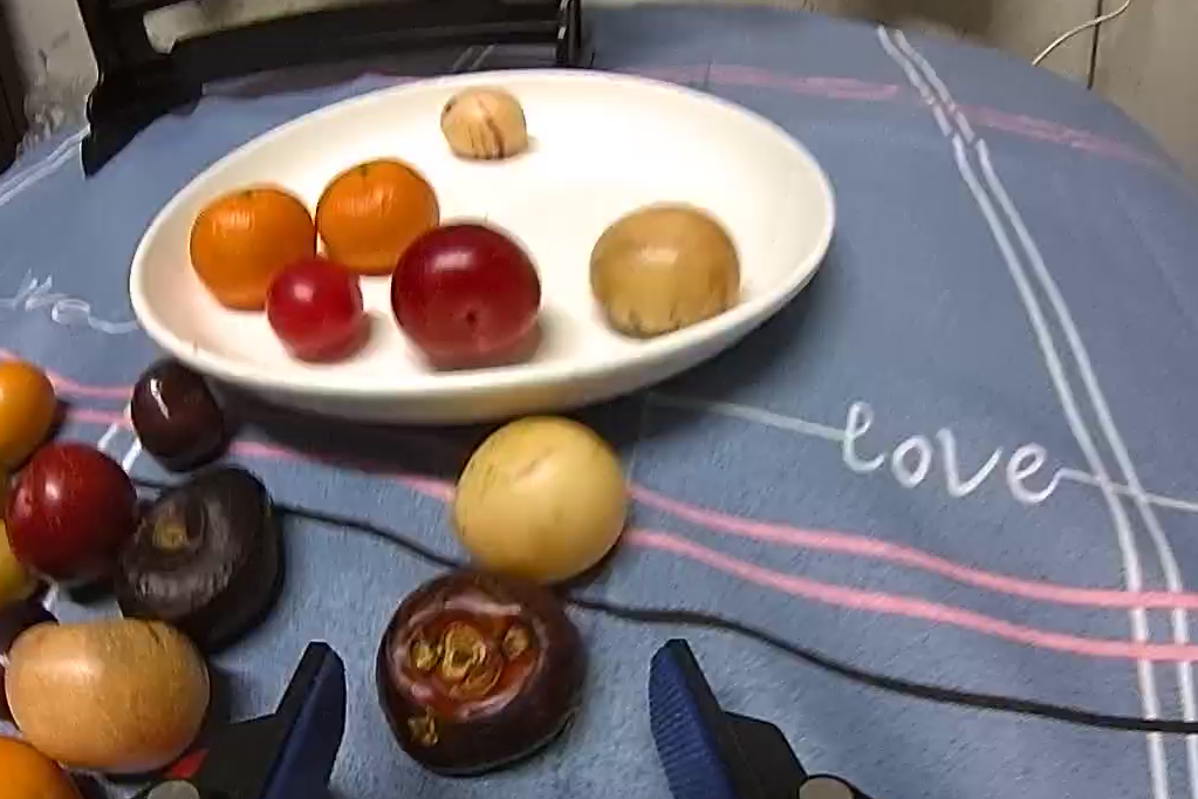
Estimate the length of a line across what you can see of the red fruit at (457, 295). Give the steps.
True size ≈ 4.1 cm
Endpoints: (391, 295), (540, 295)
Size in pixels = 540 − 391 = 149 px
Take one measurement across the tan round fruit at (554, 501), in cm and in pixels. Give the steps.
True size ≈ 3.7 cm
Endpoints: (459, 478), (625, 518)
Size in pixels = √((625 − 459)² + (518 − 478)²) = 171 px
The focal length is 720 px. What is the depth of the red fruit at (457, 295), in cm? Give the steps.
Depth = focal length × true size ÷ size in pixels = 720 × 4.1 ÷ 149 = 19.8 cm
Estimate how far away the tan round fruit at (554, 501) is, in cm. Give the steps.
Depth = focal length × true size ÷ size in pixels = 720 × 3.7 ÷ 171 = 15.6 cm
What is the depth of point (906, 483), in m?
0.17
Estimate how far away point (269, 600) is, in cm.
17.1
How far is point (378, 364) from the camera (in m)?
0.21
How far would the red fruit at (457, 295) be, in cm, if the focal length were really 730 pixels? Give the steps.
Depth = focal length × true size ÷ size in pixels = 730 × 4.1 ÷ 149 = 20.1 cm
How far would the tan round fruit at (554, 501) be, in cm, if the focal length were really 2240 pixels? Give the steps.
Depth = focal length × true size ÷ size in pixels = 2240 × 3.7 ÷ 171 = 48.5 cm
